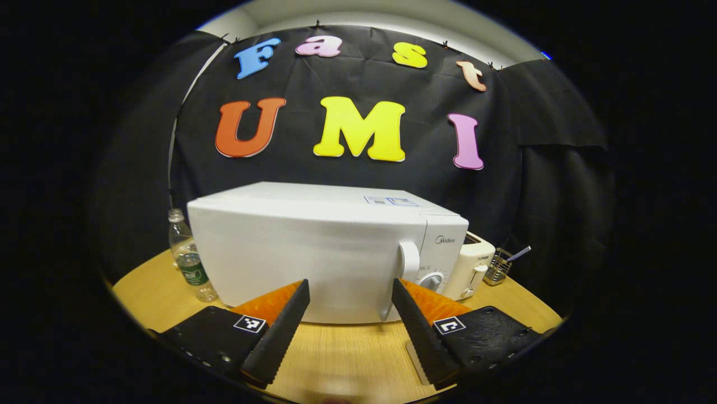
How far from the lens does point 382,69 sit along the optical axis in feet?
1.922

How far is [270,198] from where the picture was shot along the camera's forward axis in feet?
0.760

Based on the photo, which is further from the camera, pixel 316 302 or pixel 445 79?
pixel 445 79

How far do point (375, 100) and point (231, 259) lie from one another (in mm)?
750

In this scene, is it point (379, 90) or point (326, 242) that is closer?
point (326, 242)

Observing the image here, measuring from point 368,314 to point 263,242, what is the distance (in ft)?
0.645

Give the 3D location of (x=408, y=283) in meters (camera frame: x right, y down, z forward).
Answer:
(0.045, 0.077, 0.137)

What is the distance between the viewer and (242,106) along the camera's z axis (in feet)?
1.730

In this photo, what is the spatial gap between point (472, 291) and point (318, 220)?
380 millimetres

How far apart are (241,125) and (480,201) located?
106.2 centimetres

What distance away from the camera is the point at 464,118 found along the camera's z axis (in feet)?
2.026

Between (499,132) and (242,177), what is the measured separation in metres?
1.174

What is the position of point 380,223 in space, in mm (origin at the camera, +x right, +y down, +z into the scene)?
(26, 24, 189)

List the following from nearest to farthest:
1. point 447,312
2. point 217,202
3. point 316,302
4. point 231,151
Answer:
point 447,312 < point 217,202 < point 316,302 < point 231,151

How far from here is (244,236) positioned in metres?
0.178

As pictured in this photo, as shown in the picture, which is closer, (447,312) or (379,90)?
(447,312)

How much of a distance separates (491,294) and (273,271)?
504 millimetres

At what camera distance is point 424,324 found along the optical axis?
73 millimetres

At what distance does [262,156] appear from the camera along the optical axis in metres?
0.588

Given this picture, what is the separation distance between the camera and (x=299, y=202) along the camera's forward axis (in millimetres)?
220

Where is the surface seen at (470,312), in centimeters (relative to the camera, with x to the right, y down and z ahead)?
(6.7, 7.3, 7.0)

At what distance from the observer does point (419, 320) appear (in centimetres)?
7.9

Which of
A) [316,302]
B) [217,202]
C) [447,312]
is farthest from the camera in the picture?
[316,302]
